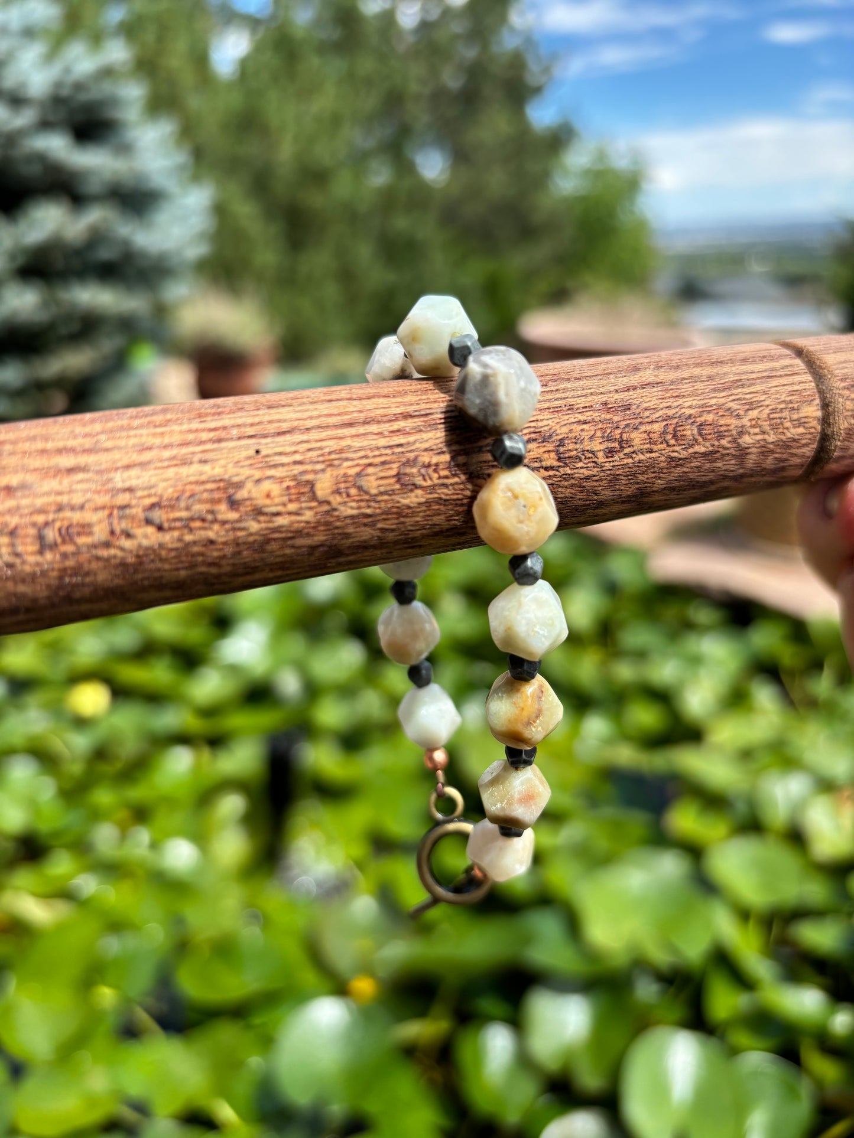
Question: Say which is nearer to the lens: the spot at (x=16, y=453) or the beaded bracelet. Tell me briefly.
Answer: The closer one is the spot at (x=16, y=453).

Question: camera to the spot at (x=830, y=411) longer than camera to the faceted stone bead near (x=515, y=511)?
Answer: yes

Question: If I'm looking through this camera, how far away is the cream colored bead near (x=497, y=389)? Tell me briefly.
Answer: Close to 6 in.

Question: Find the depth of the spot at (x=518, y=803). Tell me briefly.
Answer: The camera is 7 in from the spot at (x=518, y=803).

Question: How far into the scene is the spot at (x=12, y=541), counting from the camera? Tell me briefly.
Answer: About 5 in.

